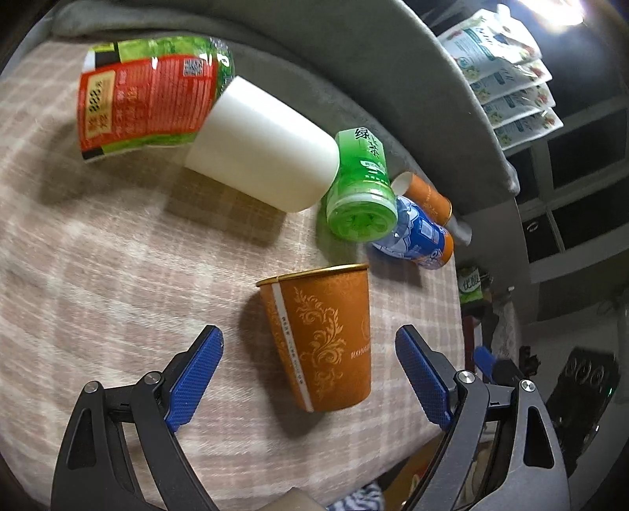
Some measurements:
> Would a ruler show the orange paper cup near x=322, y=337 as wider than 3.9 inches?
no
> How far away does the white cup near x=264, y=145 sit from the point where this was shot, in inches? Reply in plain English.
The white cup near x=264, y=145 sits 5.0 inches from the camera.
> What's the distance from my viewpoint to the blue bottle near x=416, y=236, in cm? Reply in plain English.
Looking through the camera, the blue bottle near x=416, y=236 is about 22.7 centimeters away.
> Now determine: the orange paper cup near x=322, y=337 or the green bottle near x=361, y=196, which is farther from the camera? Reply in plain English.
Between the orange paper cup near x=322, y=337 and the green bottle near x=361, y=196, the one lying at greater depth is the green bottle.
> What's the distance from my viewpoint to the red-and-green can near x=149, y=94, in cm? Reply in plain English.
From the viewpoint of this photo, the red-and-green can near x=149, y=94 is 8.1 centimeters away.
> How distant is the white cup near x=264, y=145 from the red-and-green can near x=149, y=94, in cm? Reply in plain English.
In the real scene, the red-and-green can near x=149, y=94 and the white cup near x=264, y=145 are separated by 7.5 centimeters, point to point.
